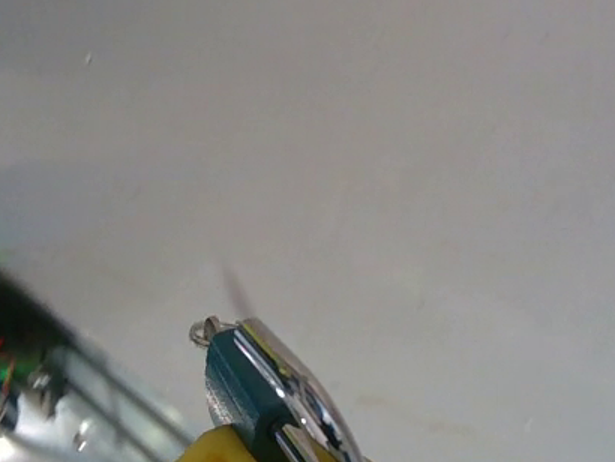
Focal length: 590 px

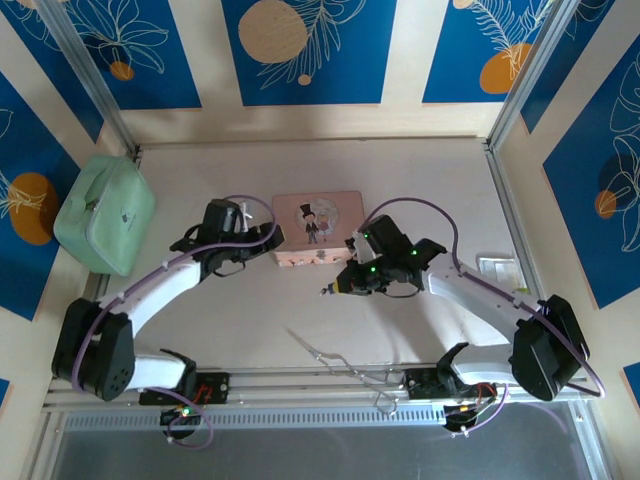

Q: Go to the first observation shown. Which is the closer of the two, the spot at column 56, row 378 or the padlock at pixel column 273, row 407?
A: the padlock at pixel column 273, row 407
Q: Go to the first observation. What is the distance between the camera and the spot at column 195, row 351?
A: 29.1cm
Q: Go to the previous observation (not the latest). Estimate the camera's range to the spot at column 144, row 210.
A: 29.7cm
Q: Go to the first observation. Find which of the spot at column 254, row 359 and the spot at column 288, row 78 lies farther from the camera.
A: the spot at column 288, row 78
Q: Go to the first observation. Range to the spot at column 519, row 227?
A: 18.1cm
